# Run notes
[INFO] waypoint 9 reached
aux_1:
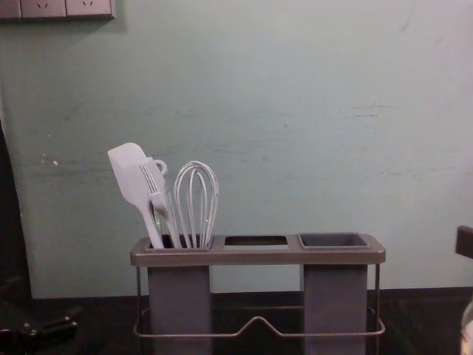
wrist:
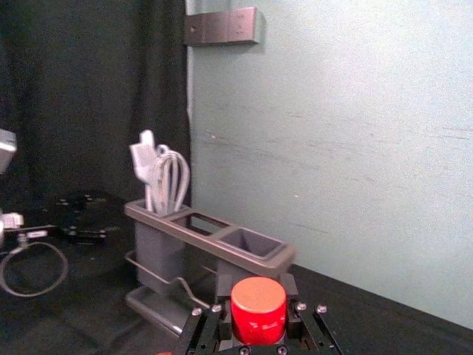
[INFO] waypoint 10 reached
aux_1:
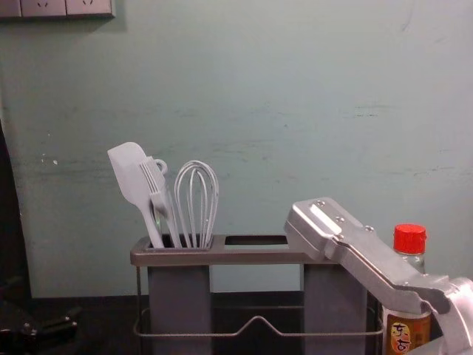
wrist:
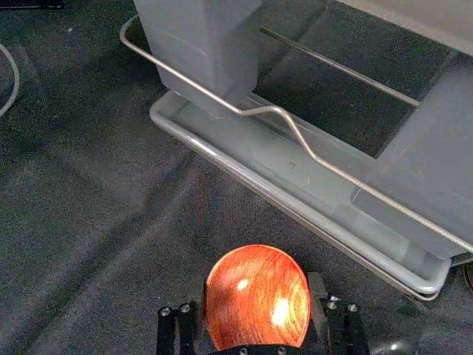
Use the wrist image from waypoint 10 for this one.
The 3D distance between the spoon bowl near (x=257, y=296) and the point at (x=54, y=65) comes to 28.1 cm.
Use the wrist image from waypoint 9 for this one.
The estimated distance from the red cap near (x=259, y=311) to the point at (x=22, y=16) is 88.8 cm.
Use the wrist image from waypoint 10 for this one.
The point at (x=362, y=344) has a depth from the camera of 11.4 cm.
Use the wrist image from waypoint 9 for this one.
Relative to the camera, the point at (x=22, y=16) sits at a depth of 69.1 cm.
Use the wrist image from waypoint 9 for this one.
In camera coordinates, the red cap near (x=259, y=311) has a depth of 12.4 cm.
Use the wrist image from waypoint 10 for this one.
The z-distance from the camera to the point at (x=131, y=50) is 28.7 cm.
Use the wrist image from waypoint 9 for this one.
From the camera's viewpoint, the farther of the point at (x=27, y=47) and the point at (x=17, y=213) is the point at (x=27, y=47).
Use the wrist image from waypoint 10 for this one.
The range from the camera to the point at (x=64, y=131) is 24.4 cm.
